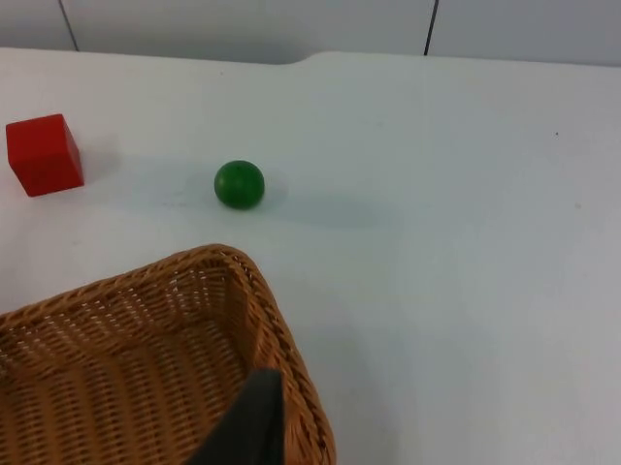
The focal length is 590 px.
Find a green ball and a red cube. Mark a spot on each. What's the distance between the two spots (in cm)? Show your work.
Green ball: pixel (238, 183), depth ≈ 51.5 cm
Red cube: pixel (44, 155), depth ≈ 51.0 cm
Difference across the image ≈ 16.6 cm
Depth difference = 51.5 - 51.0 = 0.5 cm
Total distance = √(difference across the image² + depth difference²) = √(16.6² + 0.5²) = 16.6 cm
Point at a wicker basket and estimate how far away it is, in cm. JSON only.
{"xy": [121, 368], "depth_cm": 43.8}
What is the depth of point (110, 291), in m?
0.415
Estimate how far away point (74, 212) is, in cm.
53.5
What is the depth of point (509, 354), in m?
0.463
